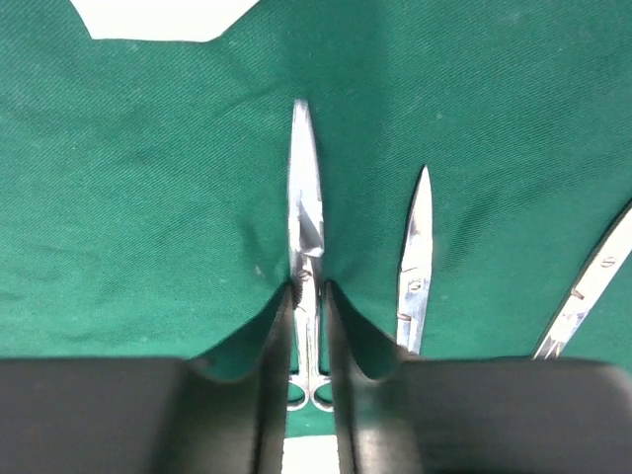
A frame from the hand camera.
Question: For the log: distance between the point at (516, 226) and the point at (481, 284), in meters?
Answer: 0.03 m

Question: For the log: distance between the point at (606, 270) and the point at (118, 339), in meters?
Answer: 0.20 m

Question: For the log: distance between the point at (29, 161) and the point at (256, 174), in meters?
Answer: 0.07 m

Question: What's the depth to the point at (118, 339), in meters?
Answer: 0.17 m

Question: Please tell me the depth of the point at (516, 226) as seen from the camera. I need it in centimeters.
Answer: 13 cm

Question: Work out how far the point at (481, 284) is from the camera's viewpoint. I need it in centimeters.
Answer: 14 cm

